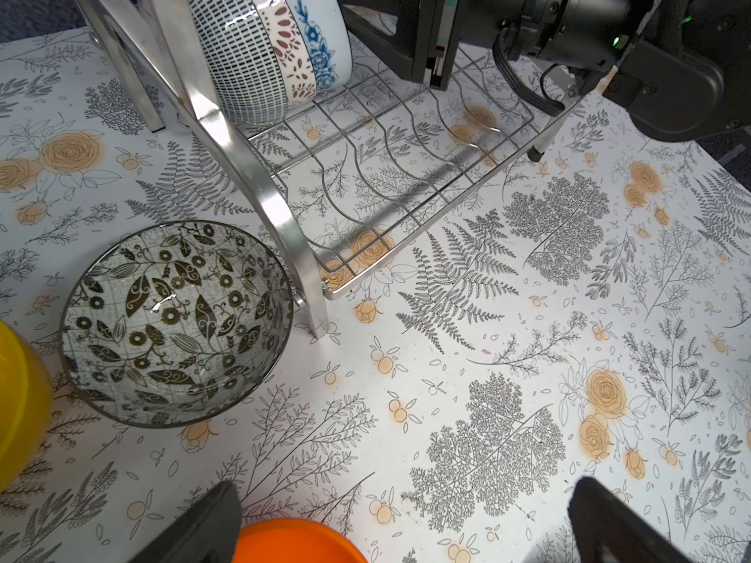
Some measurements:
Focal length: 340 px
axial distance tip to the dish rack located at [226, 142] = 9.7 centimeters
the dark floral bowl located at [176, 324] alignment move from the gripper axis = left: 15.8 centimeters; down: 3.3 centimeters
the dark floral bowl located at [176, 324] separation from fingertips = 21.5 centimeters
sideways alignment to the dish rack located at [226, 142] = left: 7.6 centimeters
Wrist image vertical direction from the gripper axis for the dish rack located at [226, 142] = up
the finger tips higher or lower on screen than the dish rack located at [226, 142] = lower
